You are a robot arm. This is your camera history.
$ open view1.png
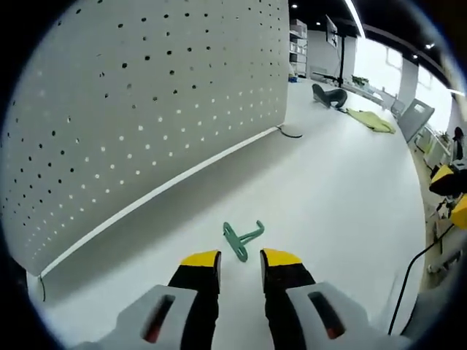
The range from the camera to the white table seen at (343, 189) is 0.196 m.
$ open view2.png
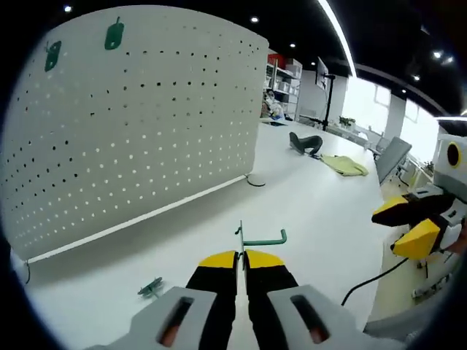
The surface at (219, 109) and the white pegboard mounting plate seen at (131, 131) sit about 0.163 m from each other.
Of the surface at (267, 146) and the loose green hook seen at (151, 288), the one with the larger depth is the surface at (267, 146).
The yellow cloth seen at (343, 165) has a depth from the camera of 0.590 m.
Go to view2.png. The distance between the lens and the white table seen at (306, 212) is 0.319 m.
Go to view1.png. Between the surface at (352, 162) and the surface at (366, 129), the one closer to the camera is the surface at (352, 162).
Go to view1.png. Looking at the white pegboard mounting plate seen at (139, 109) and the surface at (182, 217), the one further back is the surface at (182, 217).
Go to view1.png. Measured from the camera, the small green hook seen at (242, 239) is 0.154 m away.
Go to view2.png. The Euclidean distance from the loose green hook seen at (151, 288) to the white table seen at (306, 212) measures 0.331 m.
